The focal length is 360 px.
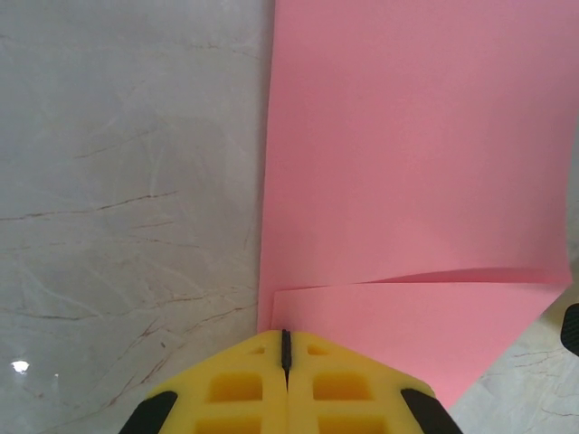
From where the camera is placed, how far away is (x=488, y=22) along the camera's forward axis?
10.0 centimetres

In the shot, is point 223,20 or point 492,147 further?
point 492,147

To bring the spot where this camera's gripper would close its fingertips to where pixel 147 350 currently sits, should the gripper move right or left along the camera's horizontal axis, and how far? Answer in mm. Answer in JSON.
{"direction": "left", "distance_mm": 34}

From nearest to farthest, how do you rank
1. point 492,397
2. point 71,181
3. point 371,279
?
1. point 71,181
2. point 371,279
3. point 492,397

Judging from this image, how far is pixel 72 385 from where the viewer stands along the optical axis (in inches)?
3.20

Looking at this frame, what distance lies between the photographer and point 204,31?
7.9cm

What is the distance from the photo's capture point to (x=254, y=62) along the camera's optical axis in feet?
0.273

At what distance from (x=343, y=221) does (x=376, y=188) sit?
1.3cm

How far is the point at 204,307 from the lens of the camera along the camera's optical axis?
8.9 cm

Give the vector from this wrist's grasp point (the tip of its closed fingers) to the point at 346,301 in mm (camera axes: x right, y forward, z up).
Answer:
(17, 6, 12)

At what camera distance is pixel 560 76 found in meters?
0.113

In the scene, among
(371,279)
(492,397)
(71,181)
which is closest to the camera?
(71,181)

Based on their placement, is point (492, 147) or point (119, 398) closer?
point (119, 398)

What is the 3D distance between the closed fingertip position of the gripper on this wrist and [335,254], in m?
0.029

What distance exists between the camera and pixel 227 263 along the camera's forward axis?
89 millimetres

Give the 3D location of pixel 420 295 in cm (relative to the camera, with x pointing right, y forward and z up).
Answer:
(4.1, 10.7, -2.3)

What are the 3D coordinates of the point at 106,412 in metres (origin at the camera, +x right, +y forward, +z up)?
(-0.043, 0.085, -0.047)

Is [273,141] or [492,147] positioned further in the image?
[492,147]

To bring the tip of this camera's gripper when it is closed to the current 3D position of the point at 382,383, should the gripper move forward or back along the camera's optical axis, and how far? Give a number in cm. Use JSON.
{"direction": "back", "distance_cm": 2.8}

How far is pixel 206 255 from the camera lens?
8.7 cm

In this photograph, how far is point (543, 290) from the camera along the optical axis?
126 mm

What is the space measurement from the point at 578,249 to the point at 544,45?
0.074 m

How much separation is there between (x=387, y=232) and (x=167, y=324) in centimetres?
6.3

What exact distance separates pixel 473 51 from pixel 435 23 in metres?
0.015

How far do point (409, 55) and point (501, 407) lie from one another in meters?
0.128

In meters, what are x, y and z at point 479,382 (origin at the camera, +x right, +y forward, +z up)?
(0.069, 0.124, -0.058)

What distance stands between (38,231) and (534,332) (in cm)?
15.9
